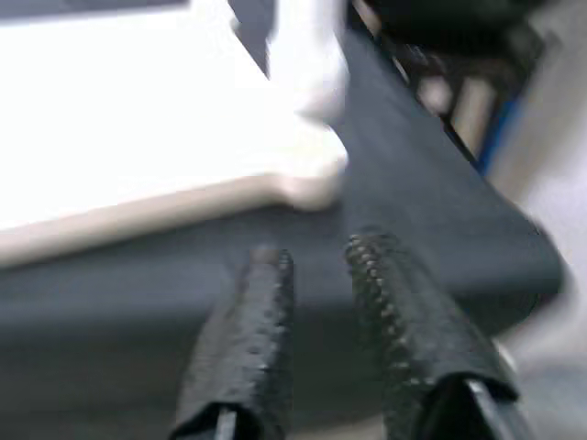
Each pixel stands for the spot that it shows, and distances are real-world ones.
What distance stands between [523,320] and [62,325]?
1.089 feet

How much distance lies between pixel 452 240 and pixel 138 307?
9.13 inches

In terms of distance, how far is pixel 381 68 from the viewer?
0.50 meters

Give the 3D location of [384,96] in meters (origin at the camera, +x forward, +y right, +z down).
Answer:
(0.445, 0.106, -0.148)

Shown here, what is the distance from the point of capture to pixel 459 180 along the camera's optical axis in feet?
1.09

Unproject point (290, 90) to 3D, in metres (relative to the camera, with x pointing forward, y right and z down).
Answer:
(0.311, -0.005, -0.109)

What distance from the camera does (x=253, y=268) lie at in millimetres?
79

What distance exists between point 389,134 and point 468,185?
100 millimetres

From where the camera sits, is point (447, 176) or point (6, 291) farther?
point (447, 176)

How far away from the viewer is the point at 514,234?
0.28 meters

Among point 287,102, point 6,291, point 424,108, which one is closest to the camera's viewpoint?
point 6,291

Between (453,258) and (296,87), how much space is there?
0.598ft

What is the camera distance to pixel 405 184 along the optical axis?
1.071 ft

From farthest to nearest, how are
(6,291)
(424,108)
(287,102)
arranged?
(424,108)
(287,102)
(6,291)

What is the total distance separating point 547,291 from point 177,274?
262 mm

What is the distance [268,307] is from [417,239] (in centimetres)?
23.5

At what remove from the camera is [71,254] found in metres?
0.27

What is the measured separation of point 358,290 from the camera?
0.08 m

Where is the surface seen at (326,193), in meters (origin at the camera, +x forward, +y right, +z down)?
(0.308, 0.024, -0.022)

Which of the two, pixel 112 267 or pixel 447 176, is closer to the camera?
pixel 112 267

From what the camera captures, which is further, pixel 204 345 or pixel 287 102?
pixel 287 102

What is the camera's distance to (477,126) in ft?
2.58

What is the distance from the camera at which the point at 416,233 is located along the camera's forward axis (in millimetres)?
286
